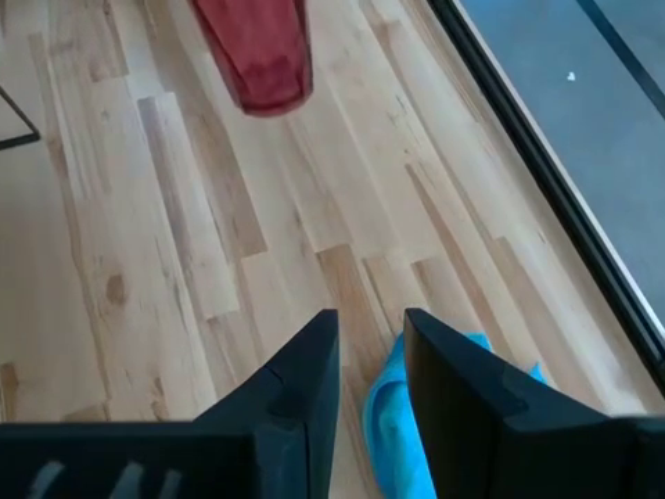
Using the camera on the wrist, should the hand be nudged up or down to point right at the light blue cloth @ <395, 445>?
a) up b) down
b
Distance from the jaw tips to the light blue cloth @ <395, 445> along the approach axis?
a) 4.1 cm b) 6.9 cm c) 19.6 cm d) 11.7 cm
c
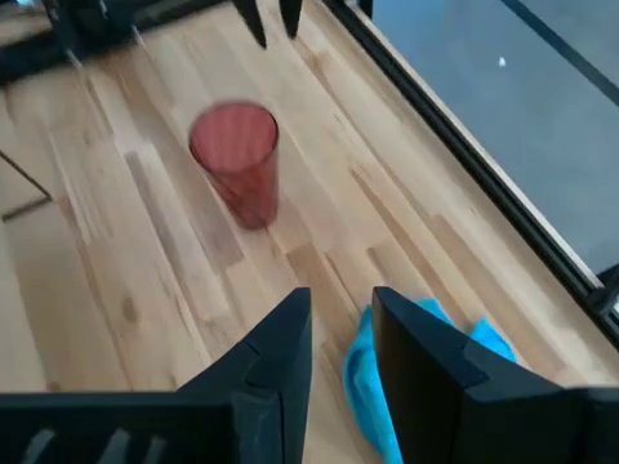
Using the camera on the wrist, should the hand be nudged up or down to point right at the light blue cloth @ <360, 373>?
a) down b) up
a
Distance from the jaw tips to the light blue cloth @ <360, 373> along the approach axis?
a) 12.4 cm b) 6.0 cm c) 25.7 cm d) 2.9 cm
c
